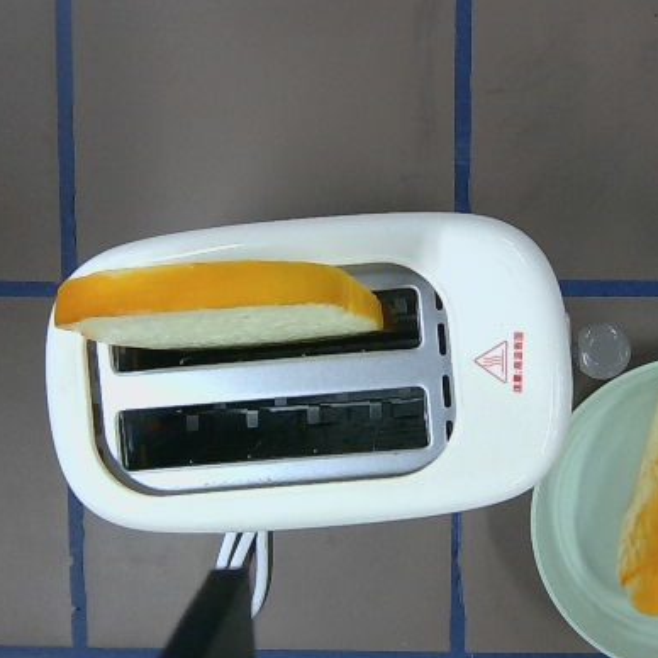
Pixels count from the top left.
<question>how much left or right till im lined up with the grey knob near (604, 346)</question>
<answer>Right by 64 mm</answer>
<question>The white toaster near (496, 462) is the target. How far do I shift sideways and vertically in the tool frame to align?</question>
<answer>Right by 16 mm, down by 26 mm</answer>
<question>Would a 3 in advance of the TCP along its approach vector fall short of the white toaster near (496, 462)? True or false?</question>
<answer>True</answer>
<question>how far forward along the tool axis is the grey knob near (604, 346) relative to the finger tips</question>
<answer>~182 mm</answer>
